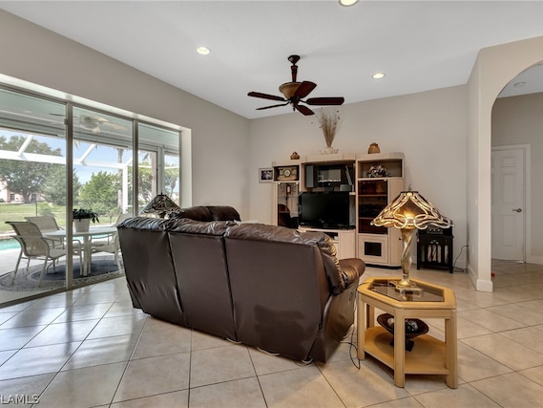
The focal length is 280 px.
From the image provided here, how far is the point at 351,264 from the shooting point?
2.31 m

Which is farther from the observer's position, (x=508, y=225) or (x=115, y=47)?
(x=508, y=225)

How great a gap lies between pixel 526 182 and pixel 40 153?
7.50m

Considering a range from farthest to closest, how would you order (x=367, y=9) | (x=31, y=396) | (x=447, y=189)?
(x=447, y=189) > (x=367, y=9) > (x=31, y=396)

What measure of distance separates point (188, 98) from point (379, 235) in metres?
4.18

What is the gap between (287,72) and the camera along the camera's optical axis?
4.12 metres

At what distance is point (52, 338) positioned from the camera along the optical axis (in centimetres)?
234

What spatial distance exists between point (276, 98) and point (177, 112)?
2.20 meters

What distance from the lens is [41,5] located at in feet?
9.04

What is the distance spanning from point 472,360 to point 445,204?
333 centimetres

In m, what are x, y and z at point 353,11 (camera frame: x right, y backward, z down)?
(0.82, -2.73, -1.91)

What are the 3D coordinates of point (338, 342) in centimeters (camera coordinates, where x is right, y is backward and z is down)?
(53, -216, 109)

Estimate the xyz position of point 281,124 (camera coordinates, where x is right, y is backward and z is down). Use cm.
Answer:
(24, -627, -181)

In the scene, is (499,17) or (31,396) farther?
(499,17)

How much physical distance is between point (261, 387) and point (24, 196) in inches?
134

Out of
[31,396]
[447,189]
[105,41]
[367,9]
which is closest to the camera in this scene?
[31,396]

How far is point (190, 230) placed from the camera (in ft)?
7.22

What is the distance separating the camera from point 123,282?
397 cm

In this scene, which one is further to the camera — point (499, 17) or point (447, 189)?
point (447, 189)

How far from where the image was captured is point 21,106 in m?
3.20

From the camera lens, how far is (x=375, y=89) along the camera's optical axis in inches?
188

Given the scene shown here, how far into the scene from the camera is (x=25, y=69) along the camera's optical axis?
9.80 feet

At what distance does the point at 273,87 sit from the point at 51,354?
439 cm
